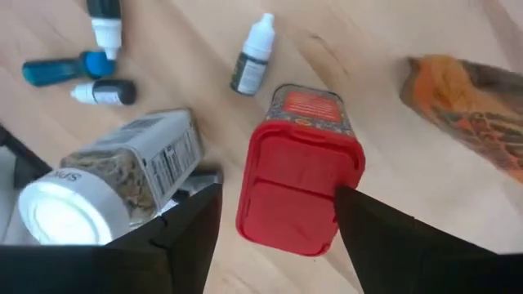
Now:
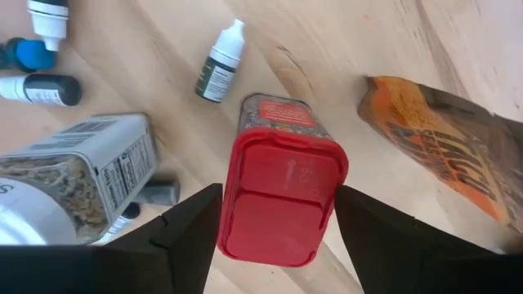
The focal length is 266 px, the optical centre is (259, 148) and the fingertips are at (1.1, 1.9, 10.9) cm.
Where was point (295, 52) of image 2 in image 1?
[328, 39]
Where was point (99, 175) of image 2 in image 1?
[147, 166]
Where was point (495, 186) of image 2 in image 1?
out of view
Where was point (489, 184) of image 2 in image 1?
out of view
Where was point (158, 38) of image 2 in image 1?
[197, 38]
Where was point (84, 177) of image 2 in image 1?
[134, 168]
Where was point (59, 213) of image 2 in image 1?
[115, 198]
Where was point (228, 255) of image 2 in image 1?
[246, 238]
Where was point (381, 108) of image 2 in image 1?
[424, 91]
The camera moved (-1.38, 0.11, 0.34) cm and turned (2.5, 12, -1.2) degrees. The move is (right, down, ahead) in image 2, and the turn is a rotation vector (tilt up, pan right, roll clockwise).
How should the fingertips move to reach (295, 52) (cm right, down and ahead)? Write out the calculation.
Match in image 1: (328, 39)
Lens distortion: small
With the camera's turn undone = (328, 39) rotated by (-2.5, -12, 1.2) degrees = (272, 56)
Disparity in x = 272 - 295 = -23 px
Pixels from centre = 272 - 259 = 13 px
Depth = (focal length * move right - pixels from centre * move ahead) / disparity = (266 * (-1.38) - 13 * 0.34) / (-23) = (-367.08 - 4.42) / (-23) = -371.5 / (-23) = 16.2 cm
Right of the camera = (x - centre x) * depth / focal length = (295 - 259) * 16.2 / 266 = 2.2 cm
Down from the camera = (y - centre y) * depth / focal length = (52 - 148) * 16.2 / 266 = -5.8 cm
Offset = (right, down, depth) - fingertips = (2.2, -5.8, 16.2) - (1.1, 1.9, 10.9) = (1.1, -7.7, 5.3) cm
Between the fingers? no
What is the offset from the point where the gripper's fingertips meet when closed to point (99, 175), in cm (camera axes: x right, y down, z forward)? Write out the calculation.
Match in image 1: (147, 166)
Lens distortion: small
With the camera's turn undone = (147, 166) rotated by (-2.5, -12, 1.2) degrees = (73, 177)
Disparity in x = 73 - 99 = -26 px
Pixels from centre = 73 - 259 = -186 px
Depth = (focal length * move right - pixels from centre * move ahead) / disparity = (266 * (-1.38) - (-186) * 0.34) / (-26) = (-367.08 - (-63.24)) / (-26) = -303.84 / (-26) = 11.7 cm
Right of the camera = (x - centre x) * depth / focal length = (99 - 259) * 11.7 / 266 = -7.0 cm
Down from the camera = (y - centre y) * depth / focal length = (175 - 148) * 11.7 / 266 = 1.2 cm
Offset = (right, down, depth) - fingertips = (-7.0, 1.2, 11.7) - (1.1, 1.9, 10.9) = (-8.1, -0.7, 0.8) cm
Between the fingers? no
